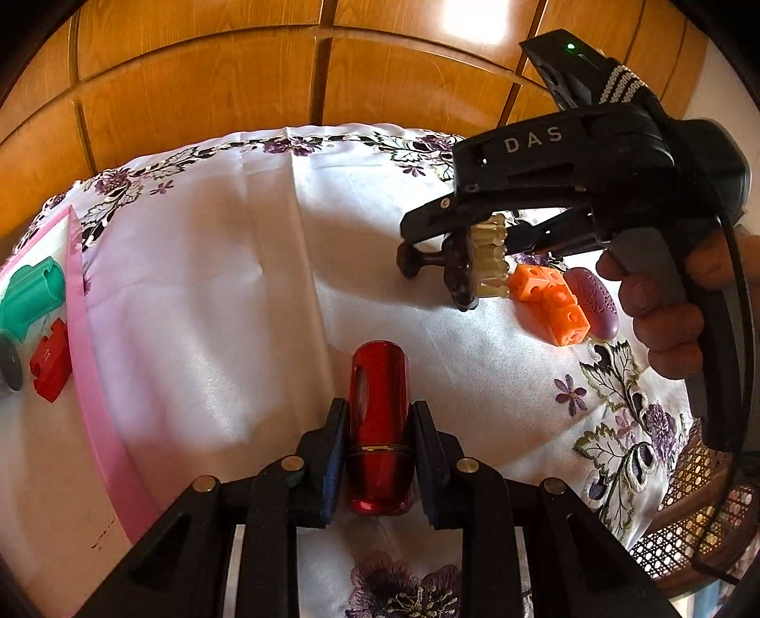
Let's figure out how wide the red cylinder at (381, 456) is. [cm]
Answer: 2.2 centimetres
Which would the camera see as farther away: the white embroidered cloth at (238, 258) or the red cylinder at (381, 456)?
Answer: The white embroidered cloth
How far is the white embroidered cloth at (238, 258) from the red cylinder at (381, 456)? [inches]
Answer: 5.6 inches
